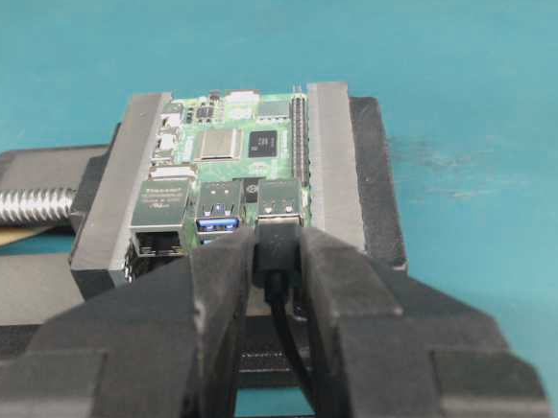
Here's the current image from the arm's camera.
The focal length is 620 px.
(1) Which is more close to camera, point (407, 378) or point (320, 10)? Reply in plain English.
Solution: Point (407, 378) is closer to the camera.
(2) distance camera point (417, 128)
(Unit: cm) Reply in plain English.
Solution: Roughly 33.6 cm from the viewpoint.
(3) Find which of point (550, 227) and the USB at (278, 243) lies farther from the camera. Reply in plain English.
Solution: I think point (550, 227).
